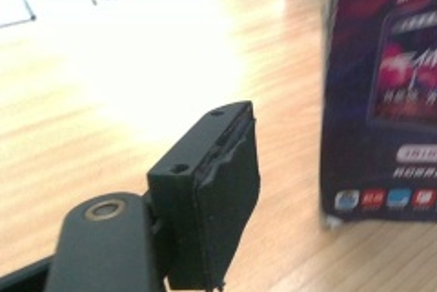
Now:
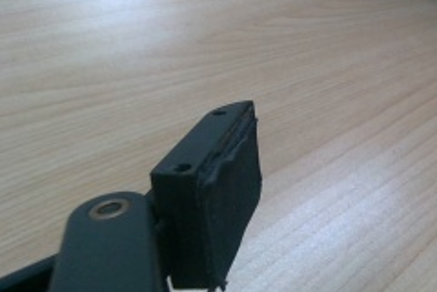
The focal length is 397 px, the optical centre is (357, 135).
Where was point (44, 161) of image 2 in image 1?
hidden
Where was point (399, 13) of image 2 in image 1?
hidden
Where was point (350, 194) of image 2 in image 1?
[387, 265]
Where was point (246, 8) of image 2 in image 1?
[285, 100]
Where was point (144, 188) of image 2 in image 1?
hidden
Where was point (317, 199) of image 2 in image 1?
[358, 273]
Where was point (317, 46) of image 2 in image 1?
hidden
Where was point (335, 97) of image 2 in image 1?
hidden
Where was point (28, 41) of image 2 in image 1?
[112, 152]
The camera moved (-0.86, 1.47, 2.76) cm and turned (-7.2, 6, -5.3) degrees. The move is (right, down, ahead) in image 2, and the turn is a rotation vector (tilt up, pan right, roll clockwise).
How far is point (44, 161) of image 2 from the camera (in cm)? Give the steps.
In image 1: hidden, so can't triangulate
Estimated depth ≈ 17.4 cm
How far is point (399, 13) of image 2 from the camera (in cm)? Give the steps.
In image 1: hidden, so can't triangulate
Estimated depth ≈ 30.8 cm
